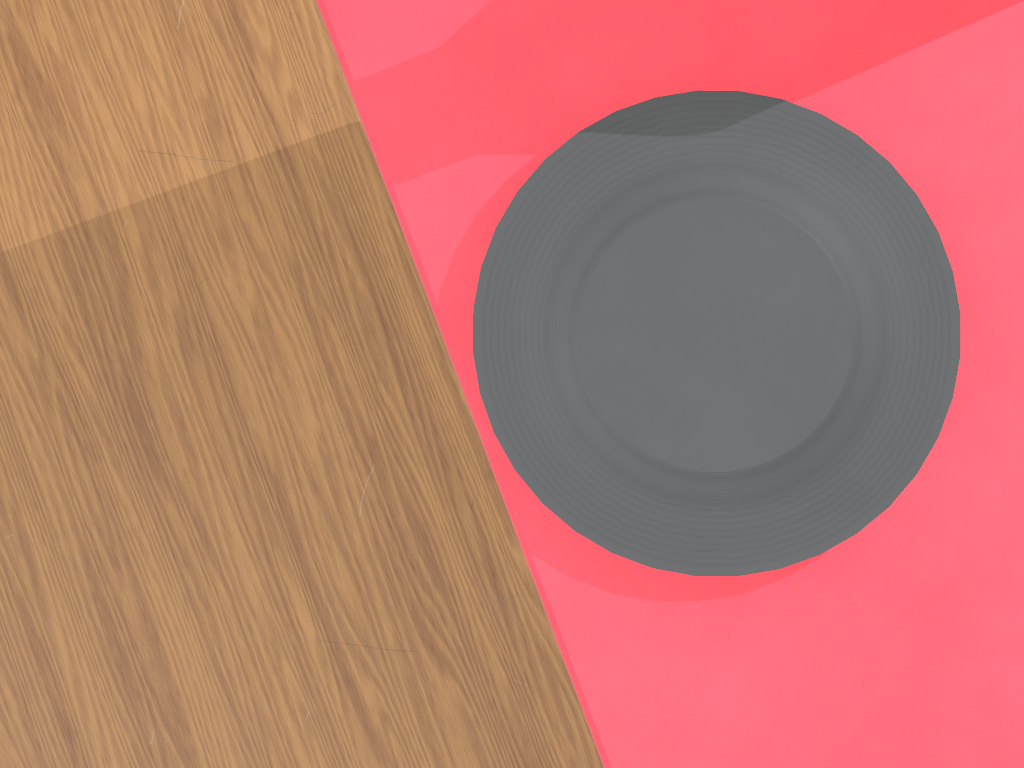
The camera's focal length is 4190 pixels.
From where this photo was taken, how far away is the plate near (716, 333) (feet)? Answer in JSON.
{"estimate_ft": 5.1}

Work out how far the plate near (716, 333) is from the point at (859, 399). In feet, please. Answer in JSON.
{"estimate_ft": 0.2}

Compute the depth of the point at (287, 172) in camera coordinates. In feet, please. Answer in JSON.
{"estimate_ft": 7.9}

What's the depth to the point at (920, 649) (feet)? Answer in JSON.
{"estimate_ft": 5.1}

What distance separates the point at (738, 375) from the camera (feet)? Answer in JSON.
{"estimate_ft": 5.1}

Estimate the distance that separates the point at (647, 399) and the point at (738, 375). In feet, please. Answer in JSON.
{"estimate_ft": 0.1}

Does the point at (647, 399) sit beyond the 3 ft mark from the camera? Answer in JSON.
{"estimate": true}

